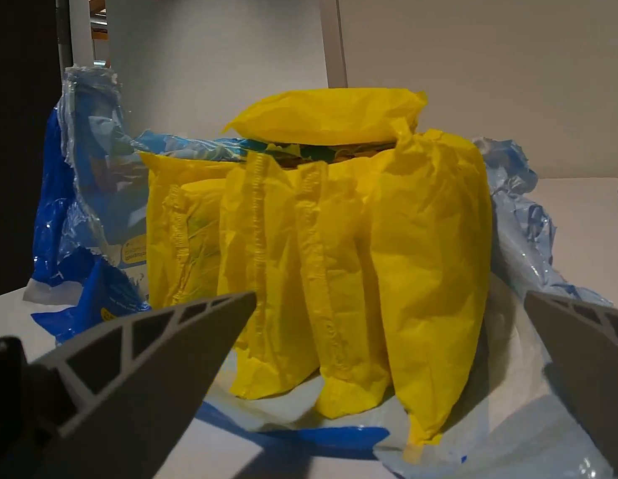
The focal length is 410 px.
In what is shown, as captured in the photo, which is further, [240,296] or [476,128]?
[476,128]

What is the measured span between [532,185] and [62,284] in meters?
0.229

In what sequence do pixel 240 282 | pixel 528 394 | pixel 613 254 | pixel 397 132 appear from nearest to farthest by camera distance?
pixel 528 394, pixel 240 282, pixel 397 132, pixel 613 254

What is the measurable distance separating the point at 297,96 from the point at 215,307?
0.444ft

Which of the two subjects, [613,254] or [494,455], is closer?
[494,455]

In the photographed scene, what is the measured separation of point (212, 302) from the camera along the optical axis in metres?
0.105

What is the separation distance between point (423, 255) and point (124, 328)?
7.4 cm

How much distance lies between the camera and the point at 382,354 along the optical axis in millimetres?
139

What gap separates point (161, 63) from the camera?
9.810 ft

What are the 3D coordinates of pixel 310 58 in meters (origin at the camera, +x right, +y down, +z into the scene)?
(-0.014, -1.088, 2.378)

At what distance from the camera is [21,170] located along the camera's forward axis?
1049 mm

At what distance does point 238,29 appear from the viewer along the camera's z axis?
8.437 ft

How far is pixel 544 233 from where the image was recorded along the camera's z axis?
0.602ft

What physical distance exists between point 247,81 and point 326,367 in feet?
9.038

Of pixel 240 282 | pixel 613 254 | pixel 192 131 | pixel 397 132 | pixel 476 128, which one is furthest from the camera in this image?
pixel 192 131

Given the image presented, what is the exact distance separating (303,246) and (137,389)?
2.78 inches

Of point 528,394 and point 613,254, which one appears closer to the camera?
point 528,394

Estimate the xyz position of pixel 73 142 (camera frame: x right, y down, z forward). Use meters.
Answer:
(-0.112, -0.043, 0.192)

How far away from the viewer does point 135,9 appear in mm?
2978

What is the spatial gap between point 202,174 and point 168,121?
319.8cm

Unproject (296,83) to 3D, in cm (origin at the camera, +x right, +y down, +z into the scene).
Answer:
(-10.1, -96.1, 247.2)

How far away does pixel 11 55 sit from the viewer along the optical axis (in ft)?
3.210

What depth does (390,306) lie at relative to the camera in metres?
0.121
